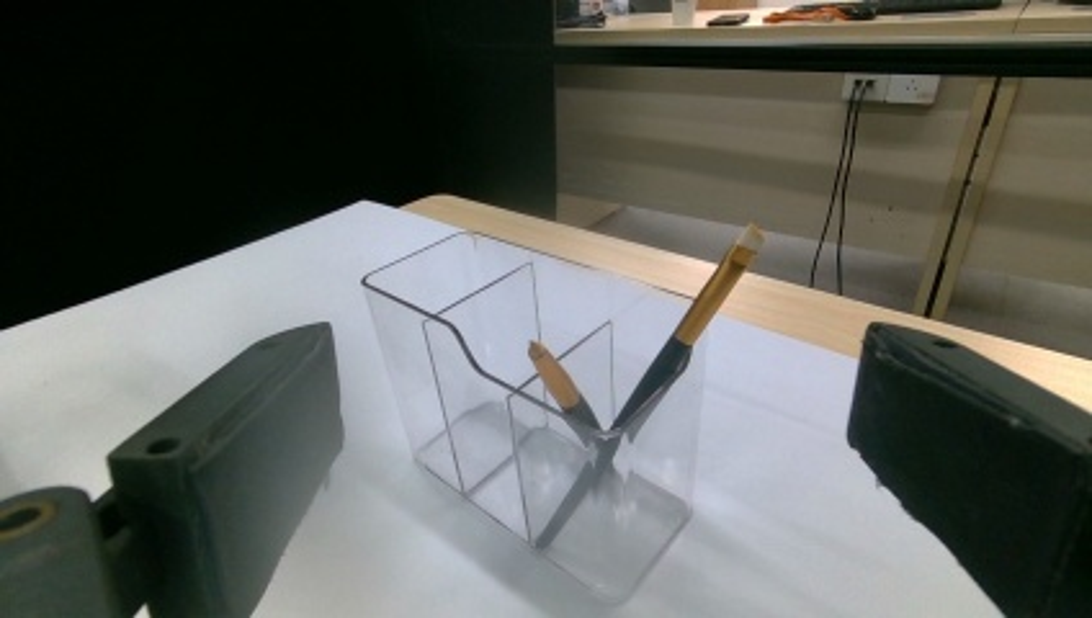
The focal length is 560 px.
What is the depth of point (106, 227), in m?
1.031
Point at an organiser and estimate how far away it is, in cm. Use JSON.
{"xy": [585, 485], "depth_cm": 17.7}
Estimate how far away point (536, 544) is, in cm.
22.1
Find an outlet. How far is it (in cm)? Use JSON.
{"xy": [876, 91], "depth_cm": 114.8}
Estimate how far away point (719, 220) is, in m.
1.532
